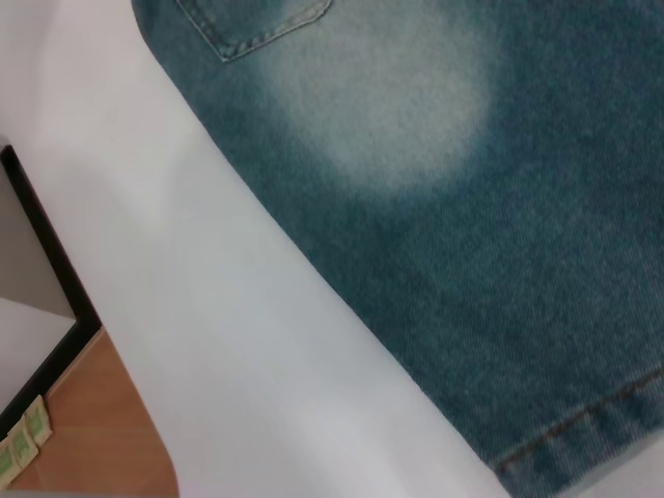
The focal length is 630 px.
> Which one's nearer, the spot at [223, 438] or the spot at [475, 455]?
spot at [475, 455]
> which one closer to camera, the spot at [0, 160] or the spot at [530, 477]?
spot at [530, 477]
> Estimate how far from the lens the spot at [19, 480] is. Answer in millimetres.
1504
